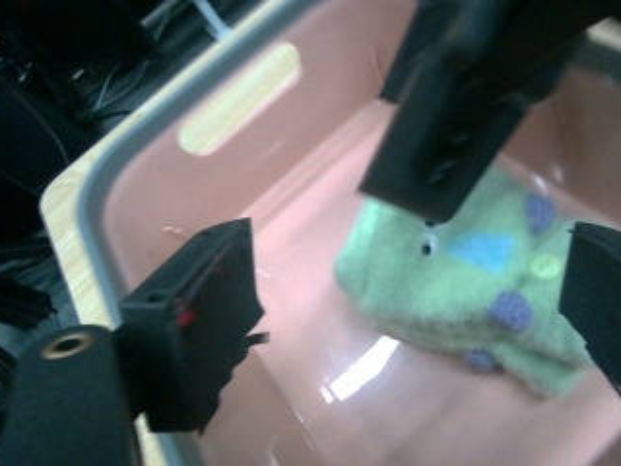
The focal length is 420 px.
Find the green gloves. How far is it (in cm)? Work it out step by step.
Pixel: (474, 292)
Edges: (447, 352), (515, 181)
Span in pixels = √((515 − 447)² + (352 − 181)²) = 184 px
Actual span ≈ 7.8 cm
Depth = focal length × actual span ÷ span in pixels = 420 × 7.8 ÷ 184 = 17.8 cm
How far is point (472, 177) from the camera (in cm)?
9.9
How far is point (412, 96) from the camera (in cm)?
9.0
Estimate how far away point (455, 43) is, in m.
0.082
